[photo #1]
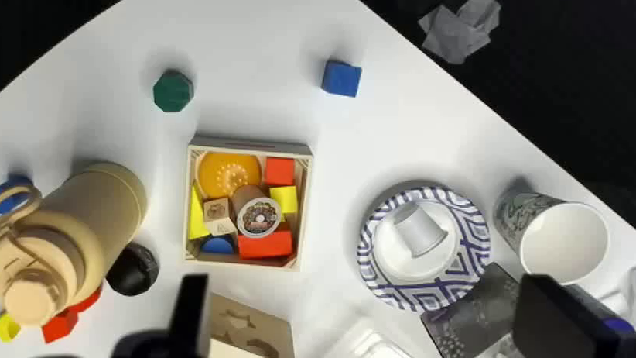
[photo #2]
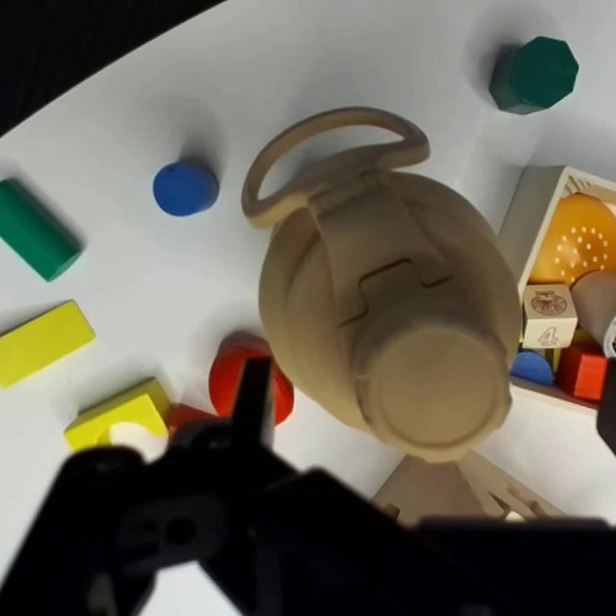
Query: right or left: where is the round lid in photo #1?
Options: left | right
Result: left
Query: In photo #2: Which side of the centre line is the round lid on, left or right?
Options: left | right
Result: right
